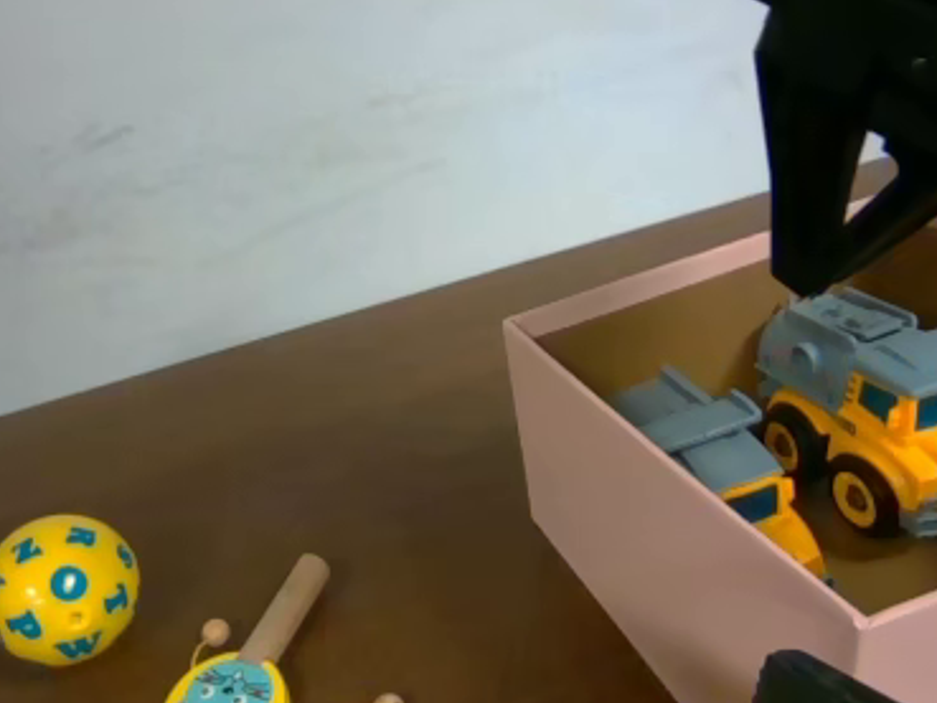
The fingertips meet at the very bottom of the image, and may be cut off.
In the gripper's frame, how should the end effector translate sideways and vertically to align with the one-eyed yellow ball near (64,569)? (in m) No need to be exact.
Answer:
left 0.12 metres and down 0.13 metres
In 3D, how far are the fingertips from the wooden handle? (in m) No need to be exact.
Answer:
approximately 0.26 metres
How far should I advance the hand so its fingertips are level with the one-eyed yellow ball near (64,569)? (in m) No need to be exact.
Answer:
approximately 0.20 metres
